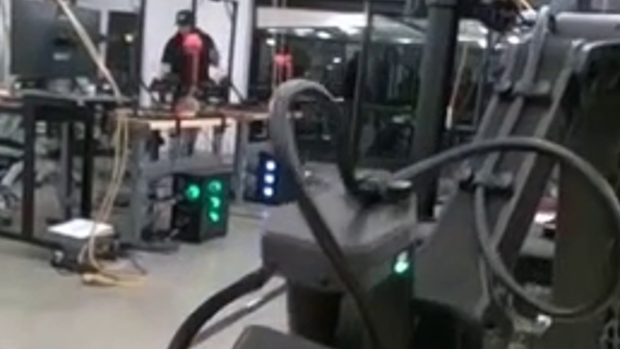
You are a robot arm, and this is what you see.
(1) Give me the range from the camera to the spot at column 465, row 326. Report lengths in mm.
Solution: 370 mm
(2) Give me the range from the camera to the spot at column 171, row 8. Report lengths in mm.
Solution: 5782 mm
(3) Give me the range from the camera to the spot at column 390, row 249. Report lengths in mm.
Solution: 324 mm
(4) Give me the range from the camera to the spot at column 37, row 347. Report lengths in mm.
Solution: 3089 mm
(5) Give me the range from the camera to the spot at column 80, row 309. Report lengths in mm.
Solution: 3574 mm
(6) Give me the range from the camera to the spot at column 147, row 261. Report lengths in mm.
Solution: 4544 mm
